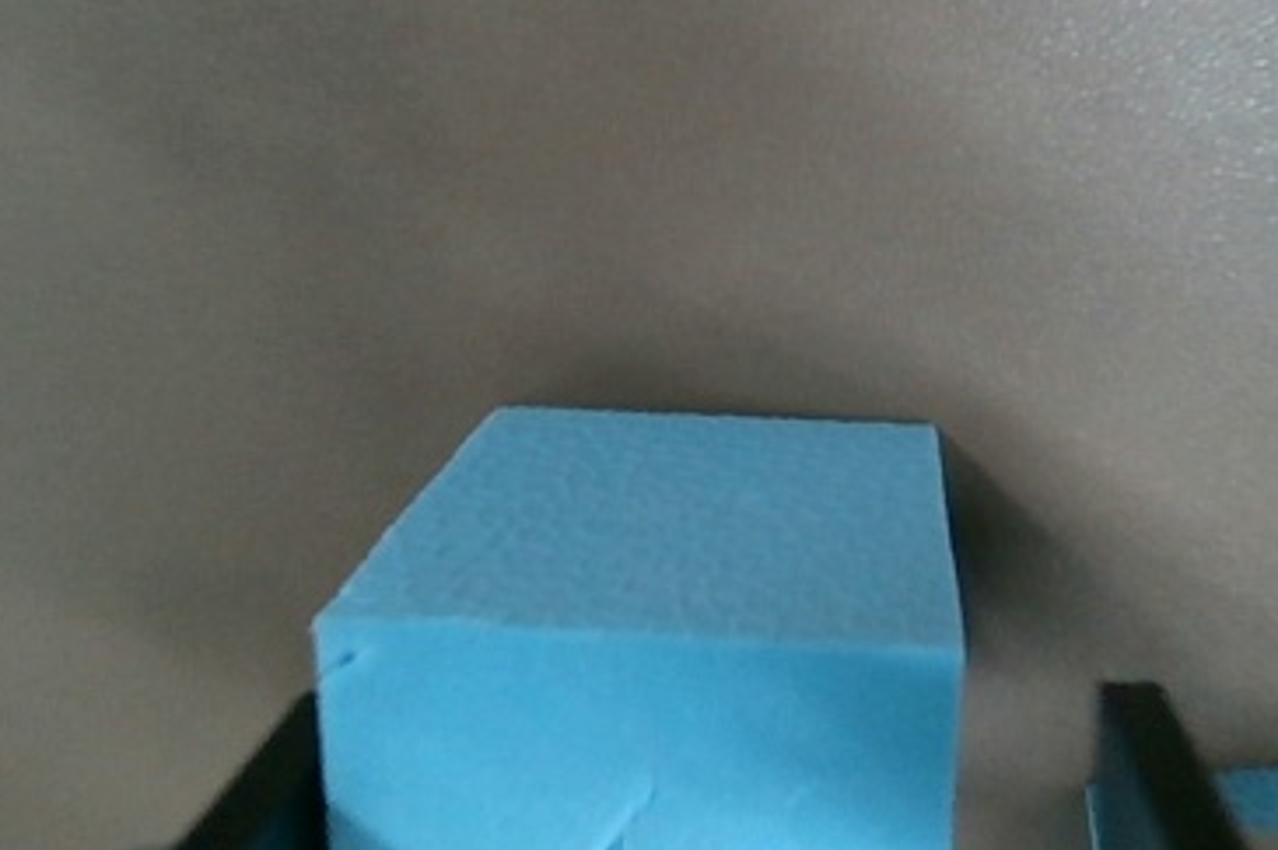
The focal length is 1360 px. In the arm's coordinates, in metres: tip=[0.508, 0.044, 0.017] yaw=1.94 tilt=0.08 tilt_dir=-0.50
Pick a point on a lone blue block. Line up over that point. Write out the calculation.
Lone blue block: pixel (642, 746)
Where the gripper would land: (735, 722)
Error right in the picture ≈ -0.004 m
Error up in the picture ≈ 0.021 m
Picture right, in the arm's axes = (cos(yaw), sin(yaw)) = (cos(1.94), sin(1.94)) = (-0.361, 0.933)
Picture up, in the arm's axes = (-sin(yaw), cos(yaw)) = (-0.933, -0.361)
Move = error right · picture right + error up · picture up = -0.004 · (-0.361, 0.933) + 0.021 · (-0.933, -0.361) = (-0.018, -0.011) m
New position = tip + move = (0.508, 0.044) + (-0.018, -0.011) = (0.490, 0.033) m
Length of the move = √((-0.018)² + (-0.011)²) = 0.021 m
Lined up before moving (within 0.02 m)? 0.021 ≥ 0.02, so no
